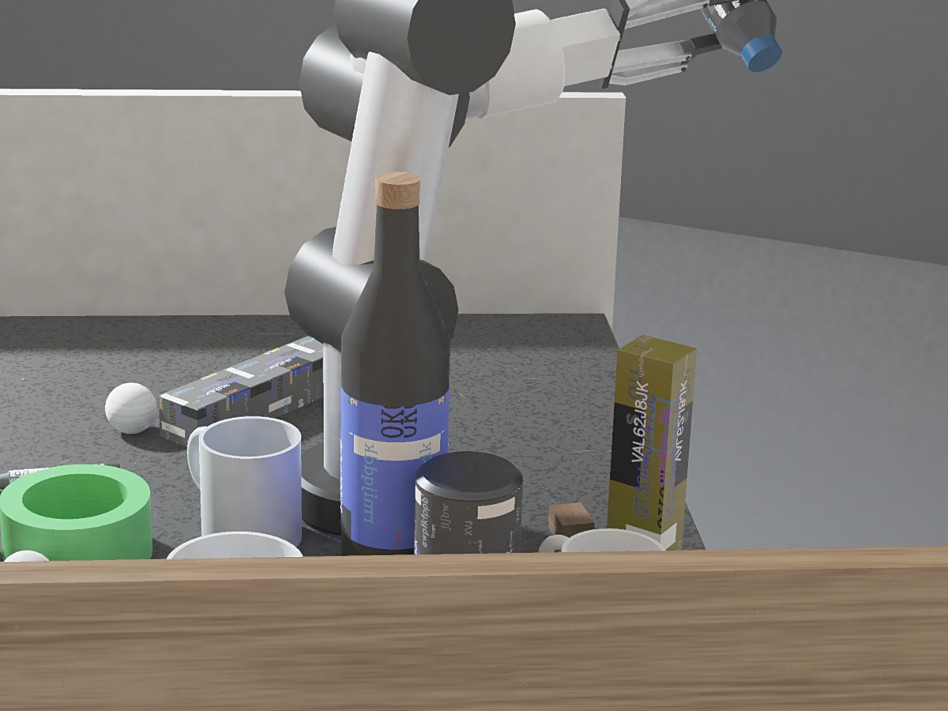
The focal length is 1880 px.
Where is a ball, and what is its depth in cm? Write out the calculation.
Location: (131, 408)
Edge pixels: (106, 408), (156, 408)
Span in pixels = 156 - 106 = 50 px
Real span ~ 4.1 cm
Depth = focal length * real span / span in pixels = 1880 * 4.1 / 50 = 154.2 cm
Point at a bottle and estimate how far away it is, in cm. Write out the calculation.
Location: (746, 31)
Edge pixels: (722, 45), (775, 15)
Span in pixels = sqrt((775 - 722)**2 + (45 - 15)**2) = 61 px
Real span ~ 4.9 cm
Depth = focal length * real span / span in pixels = 1880 * 4.9 / 61 = 151.0 cm
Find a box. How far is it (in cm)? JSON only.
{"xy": [246, 390], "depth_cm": 158.8}
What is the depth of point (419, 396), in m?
1.29
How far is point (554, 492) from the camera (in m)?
1.51
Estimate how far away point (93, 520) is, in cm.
133.7
